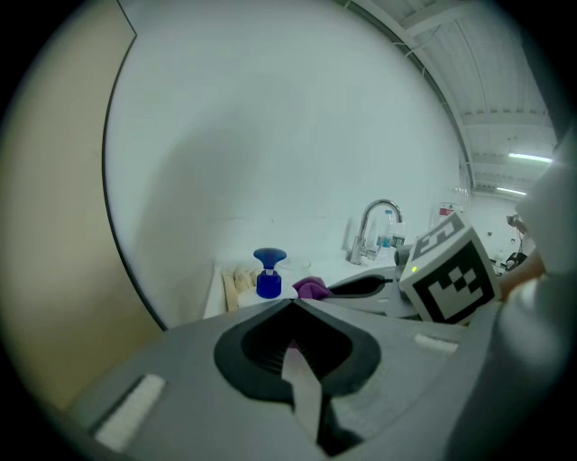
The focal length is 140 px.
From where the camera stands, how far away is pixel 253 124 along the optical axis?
334 millimetres

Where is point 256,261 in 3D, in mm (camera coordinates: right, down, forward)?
(-103, 95, 402)

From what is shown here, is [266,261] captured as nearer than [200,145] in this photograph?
Yes

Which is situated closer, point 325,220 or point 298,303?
point 298,303

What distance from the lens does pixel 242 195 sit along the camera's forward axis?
36.9 centimetres

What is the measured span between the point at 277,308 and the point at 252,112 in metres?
0.484

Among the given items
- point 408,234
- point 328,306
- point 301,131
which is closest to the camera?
point 328,306

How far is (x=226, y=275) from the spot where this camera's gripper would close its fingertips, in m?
0.286

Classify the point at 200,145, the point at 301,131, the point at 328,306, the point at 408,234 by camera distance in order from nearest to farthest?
the point at 328,306 < the point at 200,145 < the point at 301,131 < the point at 408,234

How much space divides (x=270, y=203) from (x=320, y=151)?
252 millimetres

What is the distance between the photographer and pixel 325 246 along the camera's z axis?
50.6 cm

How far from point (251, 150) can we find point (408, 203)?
0.932 meters

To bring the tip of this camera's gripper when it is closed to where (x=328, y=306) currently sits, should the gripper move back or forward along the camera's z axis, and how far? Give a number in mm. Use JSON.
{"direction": "back", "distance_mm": 19}

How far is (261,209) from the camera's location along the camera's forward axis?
1.301 ft

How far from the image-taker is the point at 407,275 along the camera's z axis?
0.080m

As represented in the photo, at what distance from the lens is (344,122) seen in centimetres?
43.2

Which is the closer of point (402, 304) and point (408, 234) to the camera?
point (402, 304)

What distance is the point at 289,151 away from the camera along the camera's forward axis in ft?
1.278

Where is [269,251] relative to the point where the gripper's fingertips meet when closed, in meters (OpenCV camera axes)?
(-0.032, -0.030, 0.039)

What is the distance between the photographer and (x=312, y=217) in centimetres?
46.3

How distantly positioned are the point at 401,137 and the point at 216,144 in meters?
0.952

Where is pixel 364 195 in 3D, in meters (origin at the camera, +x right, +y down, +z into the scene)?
(0.319, -0.150, 0.533)

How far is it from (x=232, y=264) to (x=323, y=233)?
1.067 feet

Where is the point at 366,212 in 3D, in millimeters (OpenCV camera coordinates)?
(281, -66, 462)

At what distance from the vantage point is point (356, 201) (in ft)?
1.710

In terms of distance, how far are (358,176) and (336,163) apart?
121mm

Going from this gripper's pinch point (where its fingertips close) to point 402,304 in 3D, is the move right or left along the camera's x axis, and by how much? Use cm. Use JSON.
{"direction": "right", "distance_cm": 9.5}
